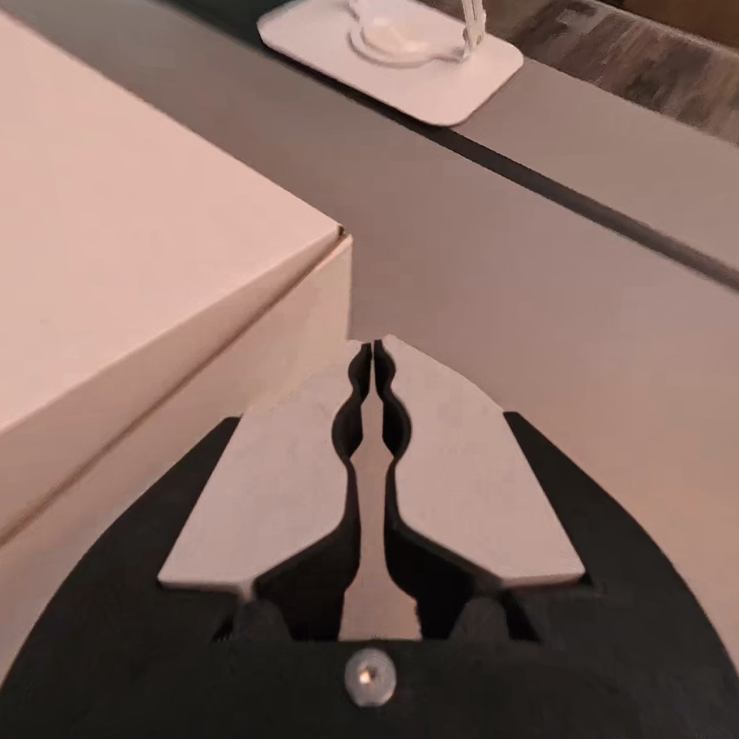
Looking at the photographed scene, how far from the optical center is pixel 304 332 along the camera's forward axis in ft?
0.629

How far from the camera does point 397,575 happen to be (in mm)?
77

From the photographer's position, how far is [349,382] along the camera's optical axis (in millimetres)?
109

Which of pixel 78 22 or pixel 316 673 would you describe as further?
pixel 78 22

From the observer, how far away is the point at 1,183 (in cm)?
15.1

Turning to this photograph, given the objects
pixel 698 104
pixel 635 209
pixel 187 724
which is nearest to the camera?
pixel 187 724

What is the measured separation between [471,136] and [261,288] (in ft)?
1.011

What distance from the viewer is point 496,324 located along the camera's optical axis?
0.929ft

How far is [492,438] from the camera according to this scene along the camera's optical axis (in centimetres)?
8.9

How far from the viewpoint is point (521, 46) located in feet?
6.114

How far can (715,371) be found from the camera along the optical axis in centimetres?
27.6

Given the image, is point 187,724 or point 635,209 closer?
point 187,724

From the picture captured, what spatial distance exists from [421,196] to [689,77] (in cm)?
226.9

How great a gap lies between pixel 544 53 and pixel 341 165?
2.060m

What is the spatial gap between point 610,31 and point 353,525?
2703mm

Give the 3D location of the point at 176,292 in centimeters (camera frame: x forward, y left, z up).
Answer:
(13.6, 5.9, 2.3)

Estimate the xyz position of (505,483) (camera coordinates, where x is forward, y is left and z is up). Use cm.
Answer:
(7.8, -2.4, -2.1)

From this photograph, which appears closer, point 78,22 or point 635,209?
point 635,209

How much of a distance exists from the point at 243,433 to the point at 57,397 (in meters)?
0.054

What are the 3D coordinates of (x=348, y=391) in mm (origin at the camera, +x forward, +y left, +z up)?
(104, 5, -5)

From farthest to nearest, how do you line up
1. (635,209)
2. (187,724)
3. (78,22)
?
(78,22), (635,209), (187,724)

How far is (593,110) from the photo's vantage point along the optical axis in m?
0.406

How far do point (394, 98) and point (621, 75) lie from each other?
2004 mm
